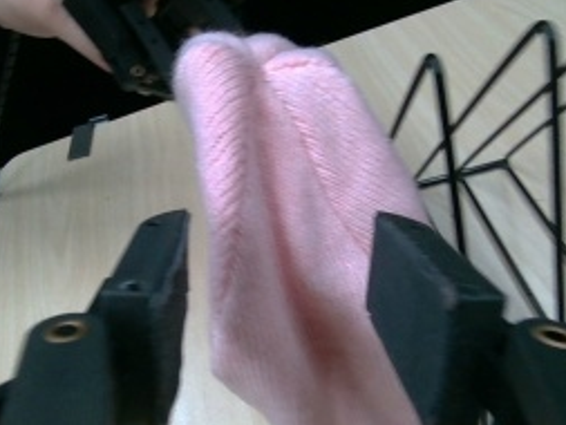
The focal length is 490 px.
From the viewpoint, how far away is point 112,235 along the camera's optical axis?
14.35 inches

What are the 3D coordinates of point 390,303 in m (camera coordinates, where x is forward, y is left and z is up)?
(0.092, -0.020, -0.017)

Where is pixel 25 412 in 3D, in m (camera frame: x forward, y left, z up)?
(0.051, 0.028, -0.022)

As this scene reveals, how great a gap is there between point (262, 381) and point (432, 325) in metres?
0.07

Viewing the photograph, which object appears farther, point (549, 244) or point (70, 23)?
point (549, 244)

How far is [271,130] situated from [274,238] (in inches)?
1.16

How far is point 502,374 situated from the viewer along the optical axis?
0.07 m

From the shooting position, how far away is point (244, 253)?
0.12 metres

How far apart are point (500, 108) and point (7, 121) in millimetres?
1134

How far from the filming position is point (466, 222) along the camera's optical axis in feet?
1.05

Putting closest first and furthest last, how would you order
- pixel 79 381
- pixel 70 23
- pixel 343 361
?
1. pixel 79 381
2. pixel 343 361
3. pixel 70 23

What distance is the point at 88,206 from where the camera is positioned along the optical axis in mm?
388

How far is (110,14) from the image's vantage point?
0.710ft

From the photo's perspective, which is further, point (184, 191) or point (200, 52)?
point (184, 191)

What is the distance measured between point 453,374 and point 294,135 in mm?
80

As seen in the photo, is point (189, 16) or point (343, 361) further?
point (189, 16)

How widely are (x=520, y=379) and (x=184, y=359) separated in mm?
255

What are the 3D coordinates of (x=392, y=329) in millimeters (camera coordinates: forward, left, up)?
(91, -20, -21)

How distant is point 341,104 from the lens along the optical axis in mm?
138

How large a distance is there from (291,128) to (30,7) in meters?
0.19

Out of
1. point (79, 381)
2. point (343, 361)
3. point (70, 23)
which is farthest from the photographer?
point (70, 23)

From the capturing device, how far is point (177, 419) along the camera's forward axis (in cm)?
27.3

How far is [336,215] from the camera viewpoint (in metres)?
0.14
